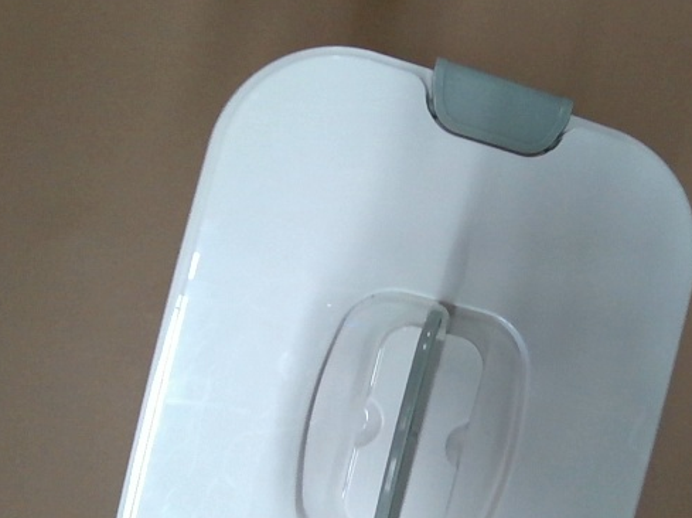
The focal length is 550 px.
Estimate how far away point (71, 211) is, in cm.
37.1
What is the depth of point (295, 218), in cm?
24.3
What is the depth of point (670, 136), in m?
0.42
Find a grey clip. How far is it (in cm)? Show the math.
Location: (479, 106)
Edges: (431, 91), (562, 132)
Span in the image = √((562 - 431)² + (132 - 91)²) = 137 px
True span ≈ 6.4 cm
Depth = focal length · true span / span in the image = 550 · 6.4 / 137 = 25.7 cm
